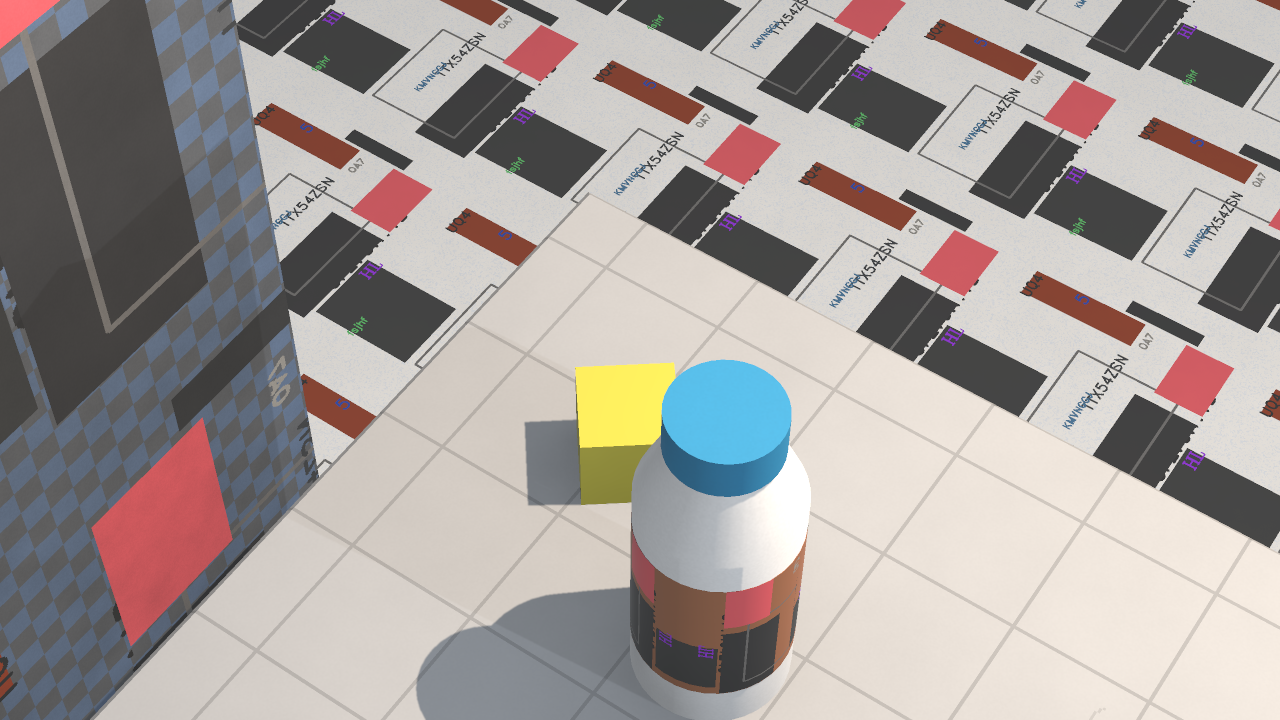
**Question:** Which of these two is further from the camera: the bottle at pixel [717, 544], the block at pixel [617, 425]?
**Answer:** the block

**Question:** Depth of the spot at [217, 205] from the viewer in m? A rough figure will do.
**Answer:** 0.82 m

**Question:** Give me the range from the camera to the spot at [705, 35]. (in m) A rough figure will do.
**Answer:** 2.06 m

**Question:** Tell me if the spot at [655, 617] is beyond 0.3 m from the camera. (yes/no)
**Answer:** yes

